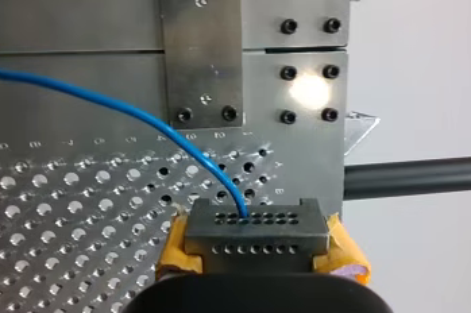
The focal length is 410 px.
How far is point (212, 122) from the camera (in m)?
0.27
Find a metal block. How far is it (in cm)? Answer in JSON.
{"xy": [269, 242], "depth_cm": 11.6}
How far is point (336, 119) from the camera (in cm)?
28.6
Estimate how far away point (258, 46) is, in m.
0.27
